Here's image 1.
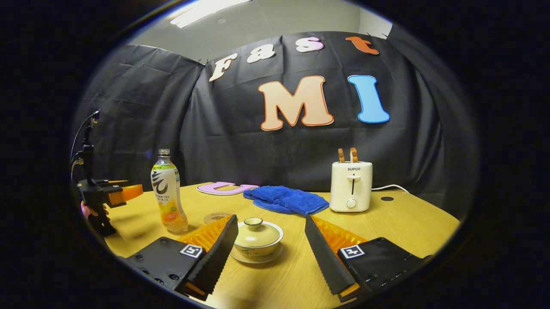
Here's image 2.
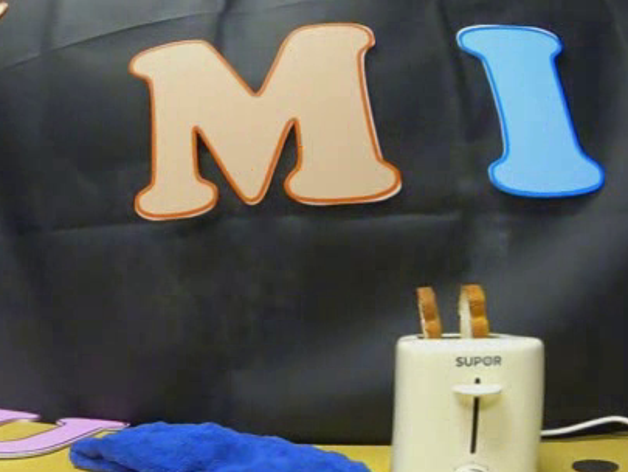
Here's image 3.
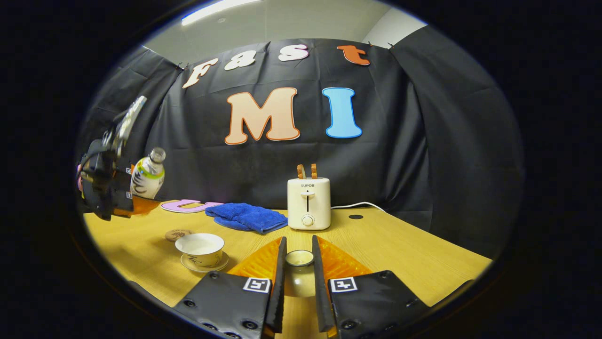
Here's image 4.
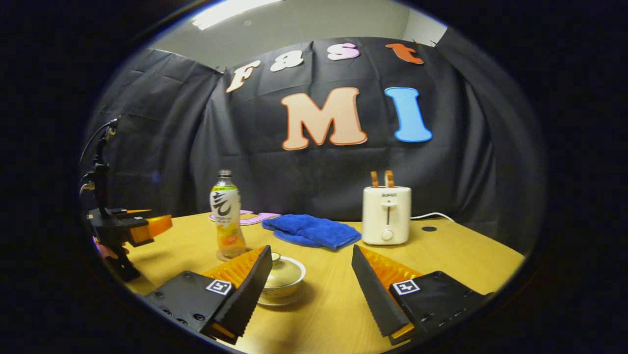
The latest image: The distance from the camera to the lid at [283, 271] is 16.9 cm.
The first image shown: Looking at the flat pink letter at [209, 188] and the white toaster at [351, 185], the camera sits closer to the white toaster.
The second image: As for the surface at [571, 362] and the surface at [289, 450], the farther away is the surface at [571, 362].
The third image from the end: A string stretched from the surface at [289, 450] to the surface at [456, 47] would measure 67.8 cm.
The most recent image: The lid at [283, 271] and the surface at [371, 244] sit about 29.6 cm from each other.
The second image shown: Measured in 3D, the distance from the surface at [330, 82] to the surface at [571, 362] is 56.4 cm.
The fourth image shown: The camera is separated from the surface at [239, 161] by 85.8 cm.
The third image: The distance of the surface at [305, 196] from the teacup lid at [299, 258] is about 32.4 cm.
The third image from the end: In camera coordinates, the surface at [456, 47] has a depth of 70.4 cm.
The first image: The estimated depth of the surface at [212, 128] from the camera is 92.7 cm.
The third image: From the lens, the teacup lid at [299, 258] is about 11.4 cm away.
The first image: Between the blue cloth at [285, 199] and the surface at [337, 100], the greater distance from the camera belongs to the surface at [337, 100].
